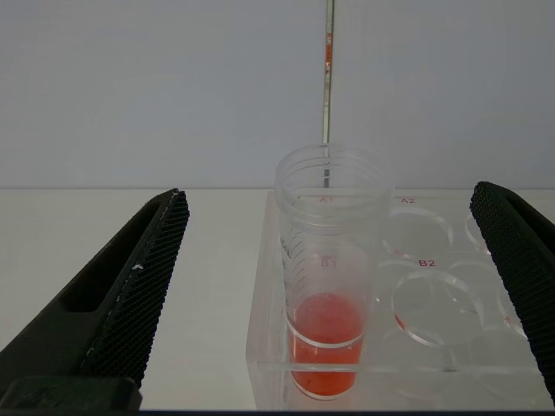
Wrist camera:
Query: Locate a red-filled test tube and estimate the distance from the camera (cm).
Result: (326,323), 13.0 centimetres
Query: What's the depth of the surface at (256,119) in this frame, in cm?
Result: 25.5
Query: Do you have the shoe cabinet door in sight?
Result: no
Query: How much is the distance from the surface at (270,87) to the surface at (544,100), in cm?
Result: 17.7
